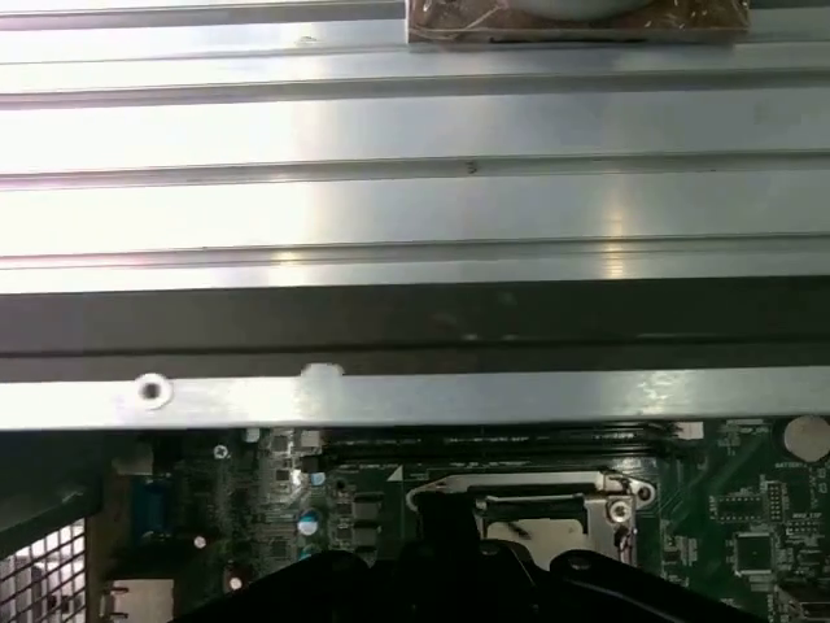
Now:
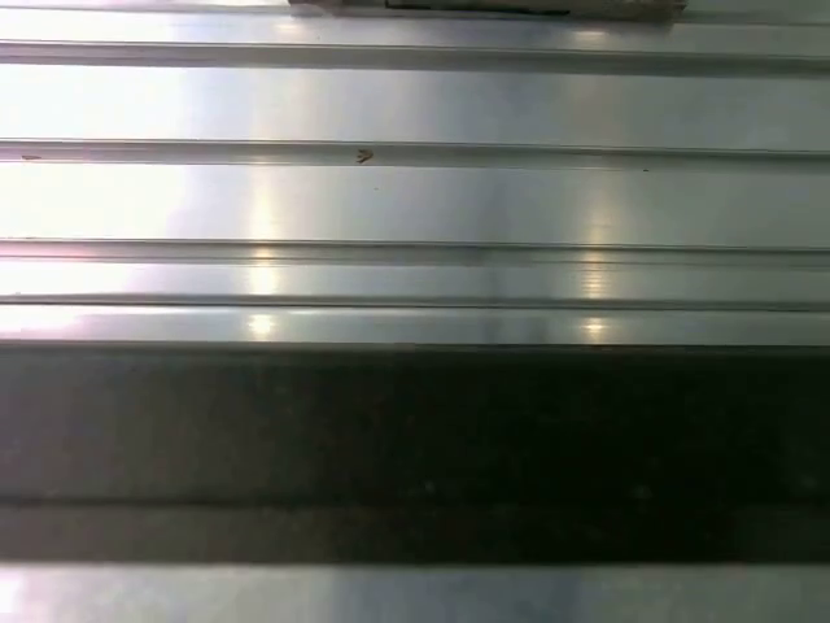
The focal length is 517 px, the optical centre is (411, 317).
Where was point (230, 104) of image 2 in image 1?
[363, 129]
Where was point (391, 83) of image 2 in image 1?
[497, 106]
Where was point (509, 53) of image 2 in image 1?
[595, 77]
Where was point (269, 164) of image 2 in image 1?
[397, 178]
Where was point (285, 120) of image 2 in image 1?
[410, 140]
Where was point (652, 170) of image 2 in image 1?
[721, 170]
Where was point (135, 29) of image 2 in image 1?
[282, 70]
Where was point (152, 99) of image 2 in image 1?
[298, 127]
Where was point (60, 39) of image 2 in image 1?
[221, 82]
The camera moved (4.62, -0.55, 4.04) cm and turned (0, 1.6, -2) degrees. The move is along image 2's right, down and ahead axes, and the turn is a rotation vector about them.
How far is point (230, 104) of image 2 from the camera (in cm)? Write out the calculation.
In image 1: (363, 129)
Lens distortion: small
Corrected for the turn = (363, 129) rotated by (0, -1.6, 2) degrees = (355, 127)
Shift in x = 355 - 230 = 125 px
Pixels from centre = 355 - 411 = -56 px
Depth = (focal length * move right - pixels from centre * move ahead) / shift = (517 * 4.62 - (-56) * 4.04) / 125 = (2388.54 - (-226.24)) / 125 = 2614.78 / 125 = 20.9 cm
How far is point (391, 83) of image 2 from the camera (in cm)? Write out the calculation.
In image 1: (497, 106)
Lens distortion: small
Corrected for the turn = (497, 106) rotated by (0, -1.6, 2) degrees = (489, 110)
Shift in x = 489 - 391 = 98 px
Pixels from centre = 489 - 411 = 78 px
Depth = (focal length * move right - pixels from centre * move ahead) / shift = (517 * 4.62 - 78 * 4.04) / 98 = (2388.54 - 315.12) / 98 = 2073.42 / 98 = 21.2 cm
